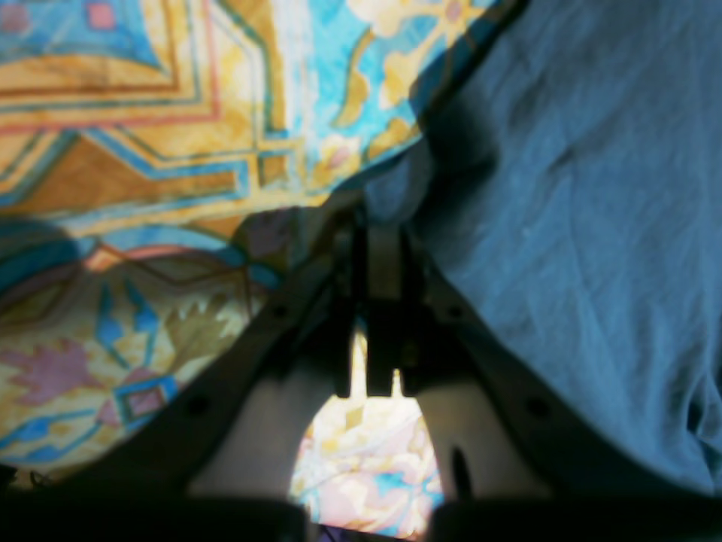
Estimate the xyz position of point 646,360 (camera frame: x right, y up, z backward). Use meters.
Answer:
(0.149, -0.047, -0.205)

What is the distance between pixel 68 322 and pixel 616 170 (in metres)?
0.175

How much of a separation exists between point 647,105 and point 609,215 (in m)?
0.042

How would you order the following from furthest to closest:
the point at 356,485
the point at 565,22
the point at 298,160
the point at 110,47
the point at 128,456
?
the point at 356,485
the point at 565,22
the point at 298,160
the point at 110,47
the point at 128,456

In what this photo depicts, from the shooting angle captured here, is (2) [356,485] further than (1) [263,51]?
Yes

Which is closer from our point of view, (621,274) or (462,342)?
(462,342)

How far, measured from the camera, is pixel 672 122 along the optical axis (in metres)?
0.156

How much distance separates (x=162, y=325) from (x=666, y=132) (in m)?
0.190

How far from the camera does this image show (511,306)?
0.142m

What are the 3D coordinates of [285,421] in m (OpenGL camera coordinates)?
(-0.015, -0.029, -0.080)

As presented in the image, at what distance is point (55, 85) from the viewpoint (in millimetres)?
75

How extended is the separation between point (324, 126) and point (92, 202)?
53 millimetres

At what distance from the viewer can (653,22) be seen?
0.443 ft

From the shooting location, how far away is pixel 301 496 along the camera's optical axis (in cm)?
13.9

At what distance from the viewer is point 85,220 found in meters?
0.084

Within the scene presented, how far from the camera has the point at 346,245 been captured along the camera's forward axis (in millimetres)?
103

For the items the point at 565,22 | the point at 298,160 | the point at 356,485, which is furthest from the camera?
the point at 356,485

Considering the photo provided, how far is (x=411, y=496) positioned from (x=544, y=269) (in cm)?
10.9

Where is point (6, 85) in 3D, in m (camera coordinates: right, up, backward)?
(-0.061, 0.032, -0.072)

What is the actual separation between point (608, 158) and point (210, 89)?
134 millimetres

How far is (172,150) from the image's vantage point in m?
0.087

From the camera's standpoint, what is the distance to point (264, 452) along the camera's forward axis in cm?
7.2
